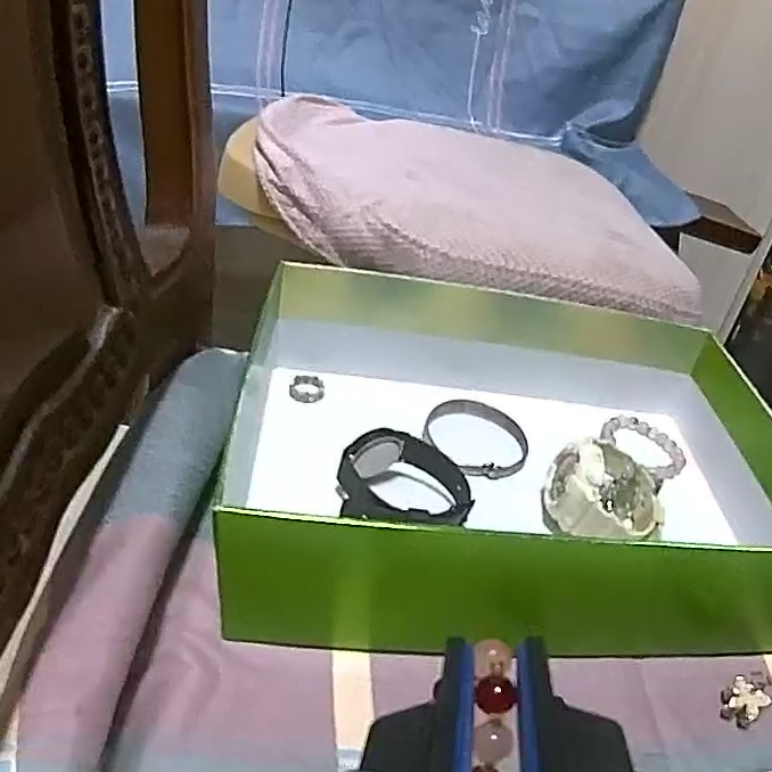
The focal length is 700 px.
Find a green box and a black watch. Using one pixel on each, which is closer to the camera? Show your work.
Green box: at (303, 575), depth: about 24.0 cm
Black watch: at (372, 452), depth: about 33.4 cm
Depths: 24.0 < 33.4
Answer: green box
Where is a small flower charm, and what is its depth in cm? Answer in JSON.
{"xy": [746, 699], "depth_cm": 28.7}
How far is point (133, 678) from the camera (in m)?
0.231
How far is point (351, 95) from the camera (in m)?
0.886
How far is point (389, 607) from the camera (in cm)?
25.7
